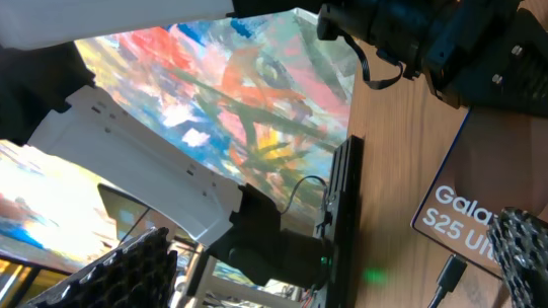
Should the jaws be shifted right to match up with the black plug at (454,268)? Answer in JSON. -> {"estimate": true}
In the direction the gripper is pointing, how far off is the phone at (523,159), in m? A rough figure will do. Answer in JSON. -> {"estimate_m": 0.11}
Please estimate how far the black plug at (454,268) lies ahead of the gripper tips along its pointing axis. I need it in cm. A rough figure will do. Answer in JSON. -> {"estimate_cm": 10}
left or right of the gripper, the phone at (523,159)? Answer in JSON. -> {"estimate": "right"}
